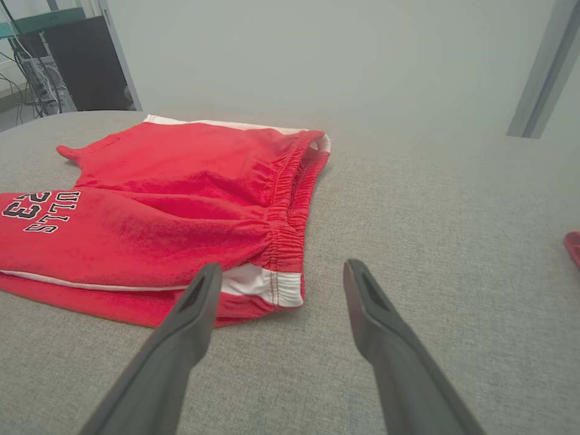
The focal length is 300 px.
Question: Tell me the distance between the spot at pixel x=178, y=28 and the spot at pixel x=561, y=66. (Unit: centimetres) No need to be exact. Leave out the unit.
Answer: 81

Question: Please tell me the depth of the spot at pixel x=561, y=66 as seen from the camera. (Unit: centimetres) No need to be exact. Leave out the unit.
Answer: 57

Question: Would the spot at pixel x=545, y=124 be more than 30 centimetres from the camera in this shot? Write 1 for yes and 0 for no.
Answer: 1

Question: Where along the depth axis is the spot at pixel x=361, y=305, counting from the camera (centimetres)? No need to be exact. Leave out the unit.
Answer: 9

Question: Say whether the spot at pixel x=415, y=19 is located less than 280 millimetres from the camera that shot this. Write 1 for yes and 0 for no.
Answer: 0

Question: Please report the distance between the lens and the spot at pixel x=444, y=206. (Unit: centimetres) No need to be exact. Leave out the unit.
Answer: 25

